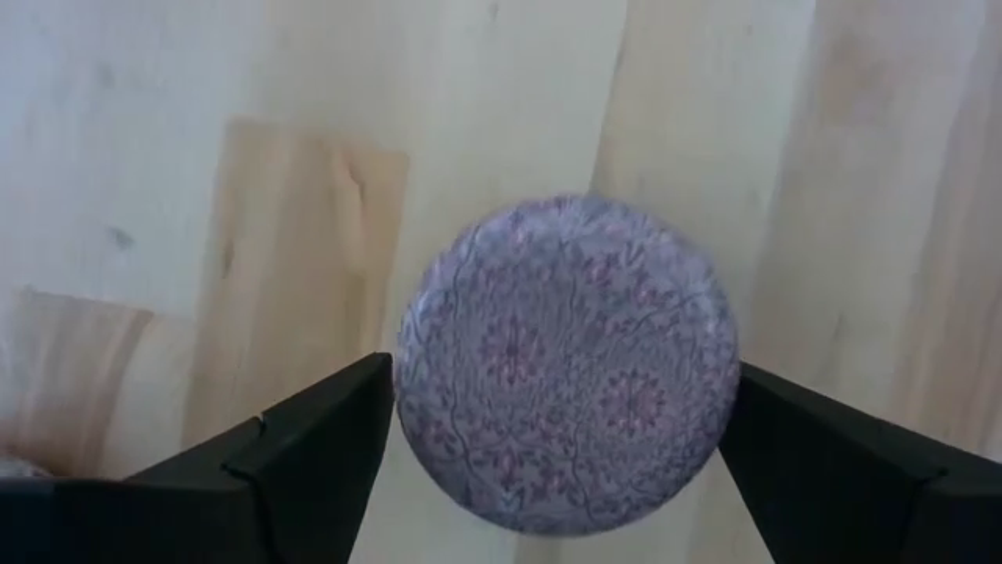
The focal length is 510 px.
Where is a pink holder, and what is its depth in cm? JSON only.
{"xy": [567, 373], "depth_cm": 8.6}
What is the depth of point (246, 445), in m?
0.065
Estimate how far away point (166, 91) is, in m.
0.114
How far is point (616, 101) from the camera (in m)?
0.124
